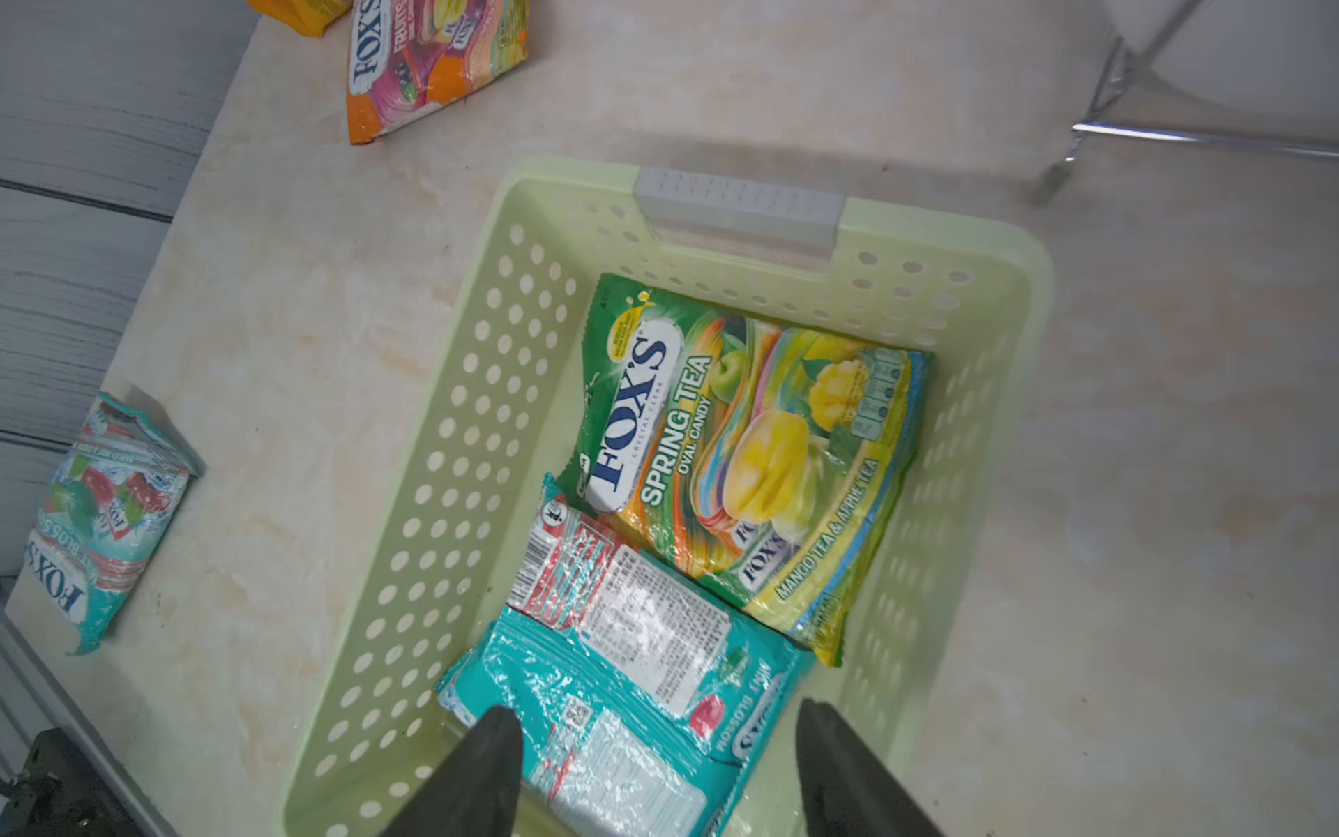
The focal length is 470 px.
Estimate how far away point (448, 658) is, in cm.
26.8
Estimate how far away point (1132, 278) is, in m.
0.201
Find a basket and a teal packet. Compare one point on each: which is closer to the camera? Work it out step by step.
Basket: at (941, 283), depth ≈ 16.3 cm
Teal packet: at (644, 681), depth ≈ 21.1 cm
Comparison: 16.3 < 21.1
Answer: basket
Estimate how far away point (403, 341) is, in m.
0.330
